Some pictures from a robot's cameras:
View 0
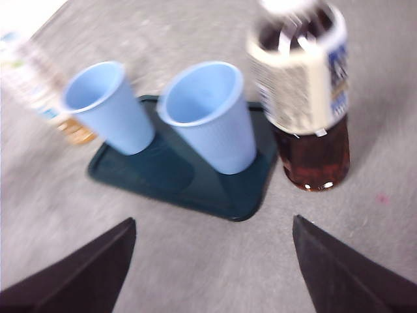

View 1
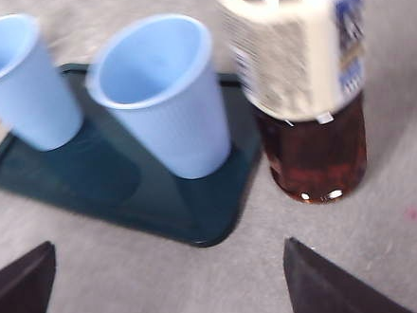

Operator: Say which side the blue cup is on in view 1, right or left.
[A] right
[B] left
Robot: B
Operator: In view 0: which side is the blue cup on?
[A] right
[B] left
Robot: B
